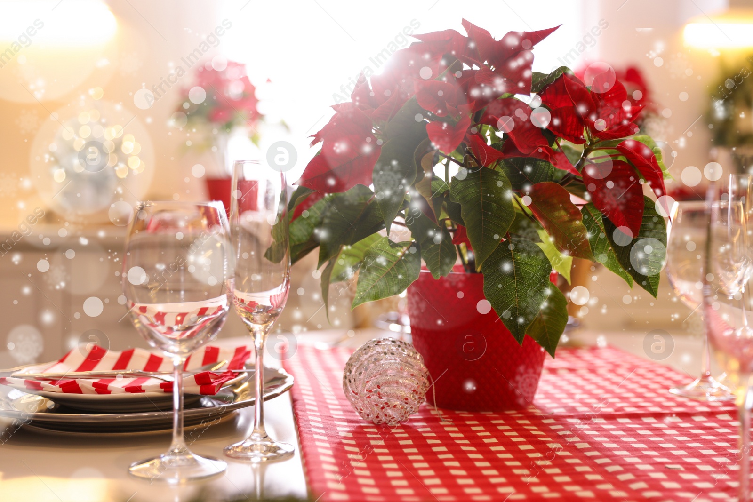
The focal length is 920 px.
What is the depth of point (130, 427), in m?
0.724
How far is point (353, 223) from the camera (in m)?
0.789
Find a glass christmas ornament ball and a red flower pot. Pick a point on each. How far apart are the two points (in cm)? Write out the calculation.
Glass christmas ornament ball: at (386, 381), depth ≈ 75.7 cm
Red flower pot: at (470, 347), depth ≈ 79.9 cm
Gap in the image plane ≈ 7.7 cm
Depth gap = 79.9 − 75.7 = 4.2 cm
Straight-line distance = √(gap in the image plane² + depth gap²) = √(7.7² + 4.2²) = 8.8 cm
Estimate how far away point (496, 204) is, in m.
0.716
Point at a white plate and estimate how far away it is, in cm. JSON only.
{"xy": [111, 399], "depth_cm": 72.6}
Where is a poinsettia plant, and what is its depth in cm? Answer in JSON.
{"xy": [481, 179], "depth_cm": 72.8}
